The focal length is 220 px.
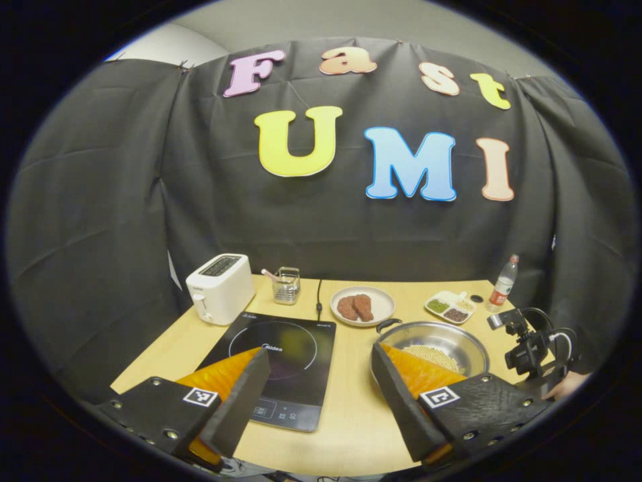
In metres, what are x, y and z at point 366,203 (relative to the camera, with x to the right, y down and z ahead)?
(0.163, -0.156, 0.751)

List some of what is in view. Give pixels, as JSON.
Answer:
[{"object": "counter", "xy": [356, 428]}]

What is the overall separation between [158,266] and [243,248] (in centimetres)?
41.8

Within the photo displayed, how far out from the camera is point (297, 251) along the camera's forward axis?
84.2cm

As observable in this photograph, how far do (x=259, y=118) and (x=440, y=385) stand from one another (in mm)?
933

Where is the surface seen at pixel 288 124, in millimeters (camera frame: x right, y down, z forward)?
(-122, -496, 689)

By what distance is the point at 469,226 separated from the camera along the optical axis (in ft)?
2.359

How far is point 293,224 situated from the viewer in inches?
31.85

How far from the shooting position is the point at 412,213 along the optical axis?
2.426ft

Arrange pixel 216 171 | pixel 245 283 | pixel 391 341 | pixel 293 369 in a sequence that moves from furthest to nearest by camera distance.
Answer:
pixel 216 171
pixel 245 283
pixel 391 341
pixel 293 369

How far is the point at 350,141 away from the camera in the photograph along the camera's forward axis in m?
0.688

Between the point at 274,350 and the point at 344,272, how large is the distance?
1.621ft

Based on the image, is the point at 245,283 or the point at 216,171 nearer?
the point at 245,283

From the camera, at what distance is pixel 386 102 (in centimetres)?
61.8

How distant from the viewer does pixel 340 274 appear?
33.50 inches

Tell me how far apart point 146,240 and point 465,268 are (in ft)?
4.531

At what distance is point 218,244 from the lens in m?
0.877
